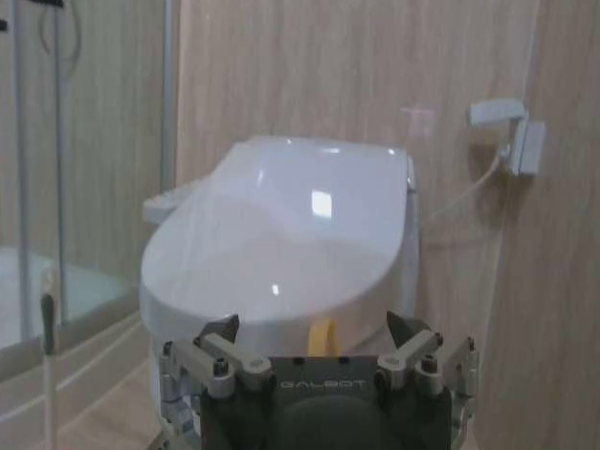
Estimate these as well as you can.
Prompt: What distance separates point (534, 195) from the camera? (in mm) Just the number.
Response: 691

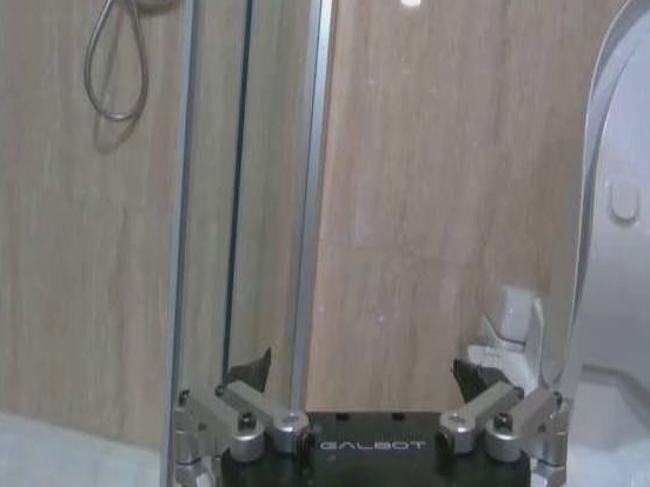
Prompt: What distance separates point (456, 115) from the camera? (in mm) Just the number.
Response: 796

